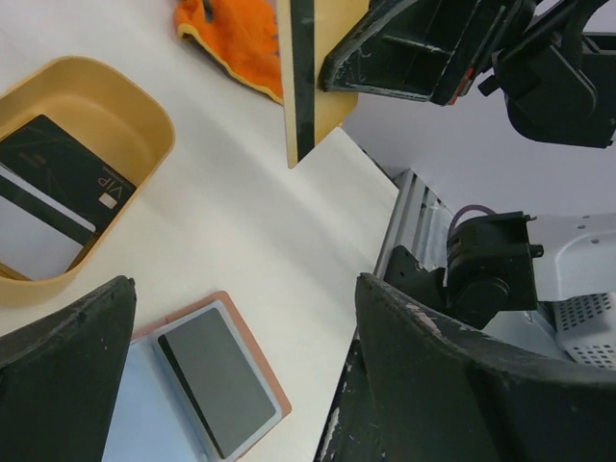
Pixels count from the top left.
(1) Keeping the gripper fixed, does the tan tray located at (x=76, y=90) need to slide rightward to come in line with it?
Solution: Yes.
(2) to avoid bumping into the black card located at (x=42, y=154), should the gripper go left or right?
Solution: Right.
